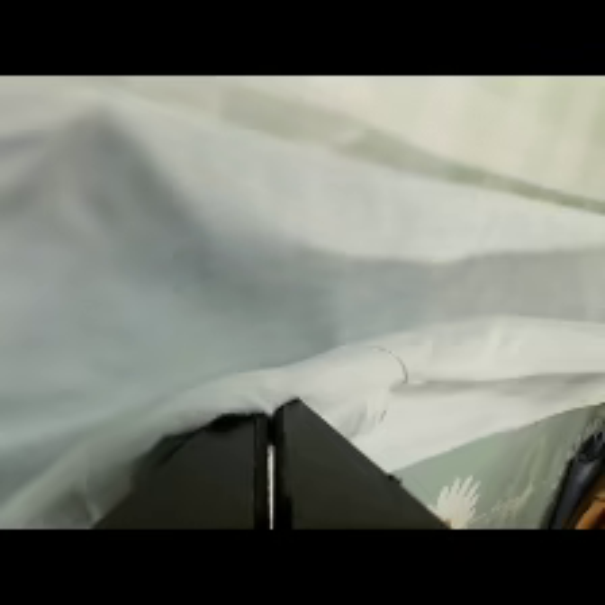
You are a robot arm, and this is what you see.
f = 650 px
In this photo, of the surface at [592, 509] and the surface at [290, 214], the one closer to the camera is the surface at [290, 214].
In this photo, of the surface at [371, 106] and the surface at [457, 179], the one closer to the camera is the surface at [371, 106].
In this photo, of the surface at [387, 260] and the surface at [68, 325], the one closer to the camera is the surface at [68, 325].
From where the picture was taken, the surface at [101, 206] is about 22.1 cm away.
